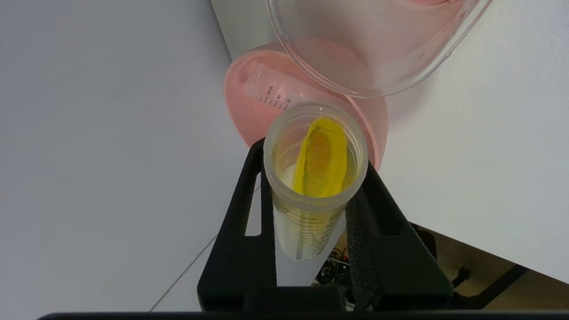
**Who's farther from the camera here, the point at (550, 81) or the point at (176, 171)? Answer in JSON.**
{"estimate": "point at (176, 171)"}

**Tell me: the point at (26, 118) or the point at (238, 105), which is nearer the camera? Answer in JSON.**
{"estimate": "point at (26, 118)"}

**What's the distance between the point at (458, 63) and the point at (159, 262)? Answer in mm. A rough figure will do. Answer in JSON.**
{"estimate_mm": 363}

